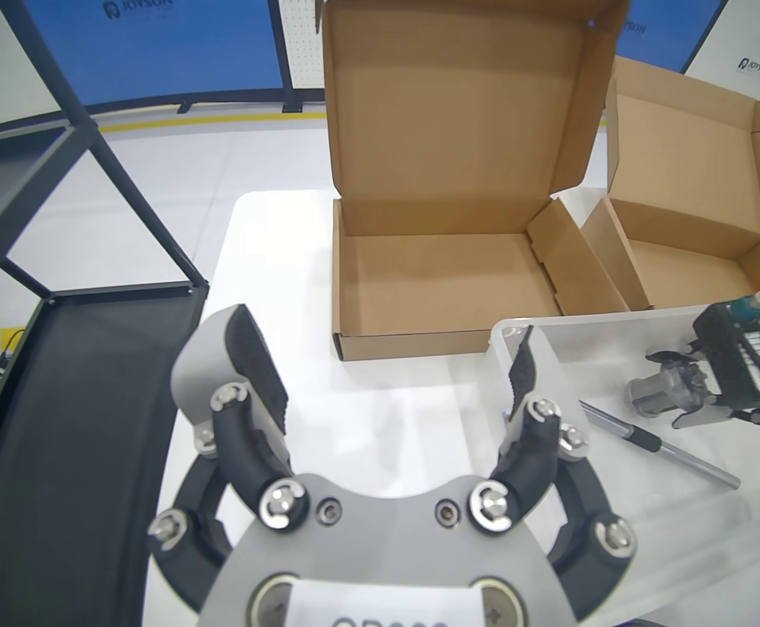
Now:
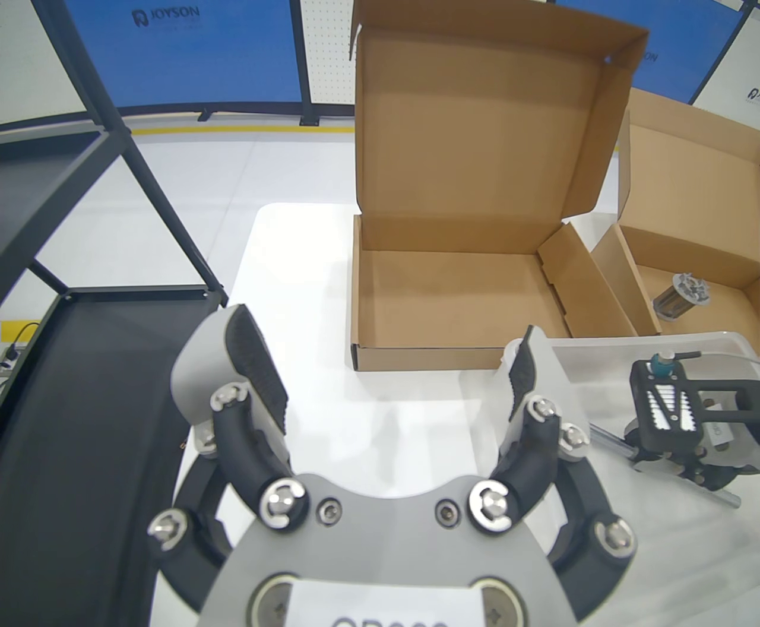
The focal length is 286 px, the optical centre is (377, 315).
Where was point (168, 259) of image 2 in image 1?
[150, 257]
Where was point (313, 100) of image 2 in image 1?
[295, 85]
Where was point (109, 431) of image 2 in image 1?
[101, 435]
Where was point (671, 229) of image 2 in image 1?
[663, 200]
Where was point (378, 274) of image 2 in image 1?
[363, 261]
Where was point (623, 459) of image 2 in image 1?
[617, 439]
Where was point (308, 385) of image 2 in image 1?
[294, 377]
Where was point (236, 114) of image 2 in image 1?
[216, 105]
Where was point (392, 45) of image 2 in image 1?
[362, 16]
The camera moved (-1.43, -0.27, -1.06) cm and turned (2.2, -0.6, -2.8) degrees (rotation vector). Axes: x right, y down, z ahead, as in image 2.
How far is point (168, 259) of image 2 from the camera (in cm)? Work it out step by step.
Same point in image 1: (150, 257)
Lens distortion: too large to triangulate
Estimated depth ≈ 127.0 cm
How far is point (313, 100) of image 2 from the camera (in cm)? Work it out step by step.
Same point in image 1: (295, 85)
Lens distortion: too large to triangulate
Estimated depth ≈ 197.5 cm
